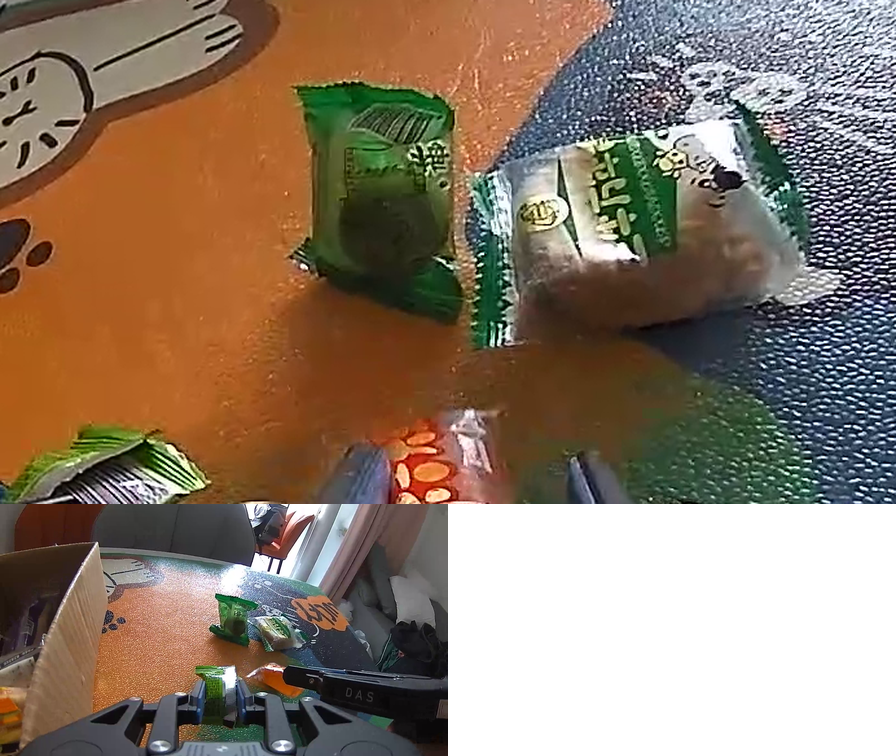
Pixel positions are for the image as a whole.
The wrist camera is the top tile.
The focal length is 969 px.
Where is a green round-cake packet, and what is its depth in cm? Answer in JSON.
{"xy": [386, 200], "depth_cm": 23.8}
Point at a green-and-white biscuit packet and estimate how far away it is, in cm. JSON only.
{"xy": [639, 226], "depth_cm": 21.4}
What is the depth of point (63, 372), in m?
0.265
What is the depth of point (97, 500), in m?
0.166
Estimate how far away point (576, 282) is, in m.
0.213
